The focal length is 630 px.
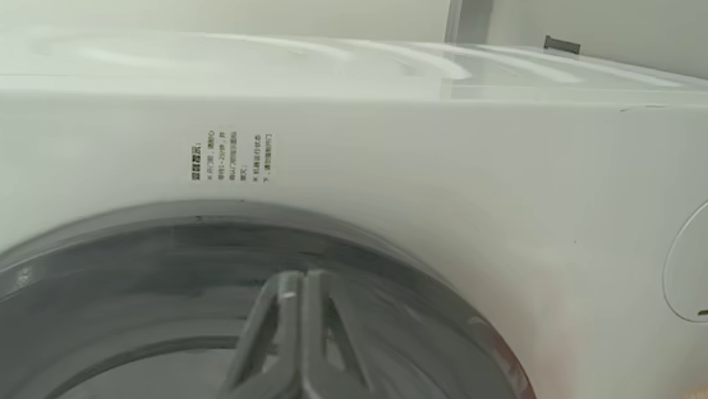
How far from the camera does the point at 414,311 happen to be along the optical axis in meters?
0.416

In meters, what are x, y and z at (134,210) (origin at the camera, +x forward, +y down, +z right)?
(0.375, 0.007, -0.131)

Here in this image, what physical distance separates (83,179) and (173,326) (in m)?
0.107

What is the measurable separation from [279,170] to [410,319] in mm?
131

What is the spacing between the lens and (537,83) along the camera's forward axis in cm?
50.6

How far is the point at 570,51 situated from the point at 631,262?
452 millimetres

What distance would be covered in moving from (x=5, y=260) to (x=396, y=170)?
247 mm

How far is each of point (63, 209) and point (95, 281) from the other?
0.049 m

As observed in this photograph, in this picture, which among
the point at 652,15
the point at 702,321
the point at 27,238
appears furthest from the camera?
the point at 652,15

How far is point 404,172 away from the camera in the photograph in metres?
0.419

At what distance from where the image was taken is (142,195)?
383 mm

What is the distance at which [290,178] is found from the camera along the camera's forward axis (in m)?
0.402

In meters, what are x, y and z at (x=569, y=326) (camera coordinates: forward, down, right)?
(0.477, 0.097, 0.165)

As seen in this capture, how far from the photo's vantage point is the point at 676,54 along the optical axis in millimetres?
669

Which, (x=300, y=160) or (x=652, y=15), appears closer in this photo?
(x=300, y=160)

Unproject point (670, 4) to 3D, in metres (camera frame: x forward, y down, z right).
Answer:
(0.685, -0.200, 0.327)

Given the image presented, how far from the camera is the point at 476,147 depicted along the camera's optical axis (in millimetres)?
427

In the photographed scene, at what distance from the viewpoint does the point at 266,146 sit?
39.4cm

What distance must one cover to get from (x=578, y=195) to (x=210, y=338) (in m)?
0.275

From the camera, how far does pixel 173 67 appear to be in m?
0.465

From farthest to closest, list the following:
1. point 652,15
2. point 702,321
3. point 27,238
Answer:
point 652,15 → point 702,321 → point 27,238

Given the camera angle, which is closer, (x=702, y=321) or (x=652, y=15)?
(x=702, y=321)
